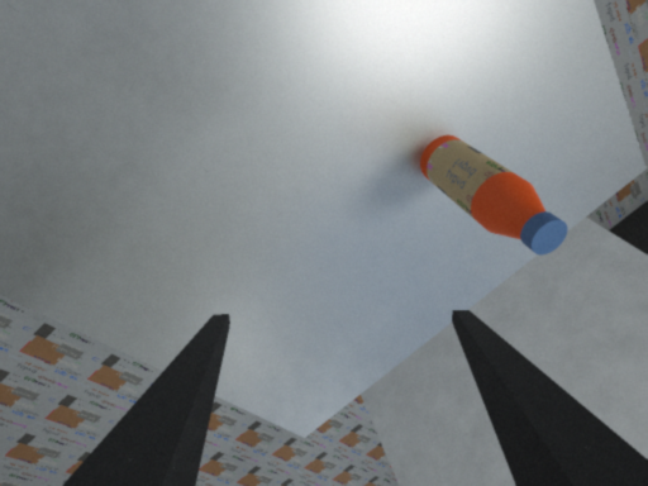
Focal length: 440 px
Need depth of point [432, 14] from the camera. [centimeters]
I'd estimate 37.3 centimeters.
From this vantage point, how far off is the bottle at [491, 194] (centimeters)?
About 34.8 centimeters.
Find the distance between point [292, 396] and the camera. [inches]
23.0 inches from the camera.
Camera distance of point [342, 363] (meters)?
I'd estimate 0.577 meters.
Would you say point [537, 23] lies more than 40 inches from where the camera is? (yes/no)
no
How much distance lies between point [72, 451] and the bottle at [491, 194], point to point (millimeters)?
That's roughly 1680 millimeters.
